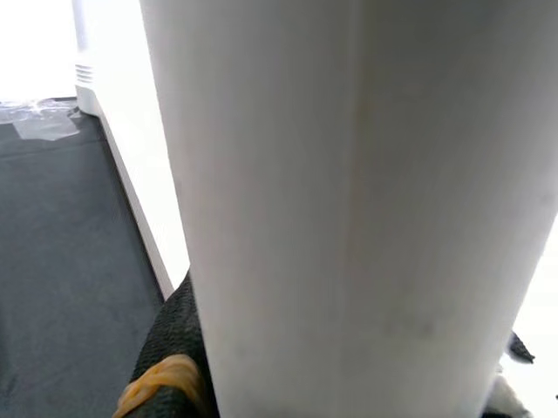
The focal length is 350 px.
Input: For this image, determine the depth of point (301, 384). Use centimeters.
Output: 5.9 cm
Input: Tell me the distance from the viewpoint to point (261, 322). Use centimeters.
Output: 5.5 cm
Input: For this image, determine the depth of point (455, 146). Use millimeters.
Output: 39 mm
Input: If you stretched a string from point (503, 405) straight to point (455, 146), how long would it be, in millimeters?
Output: 51 mm
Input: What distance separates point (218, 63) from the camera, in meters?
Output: 0.040 m
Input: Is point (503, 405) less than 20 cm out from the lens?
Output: yep
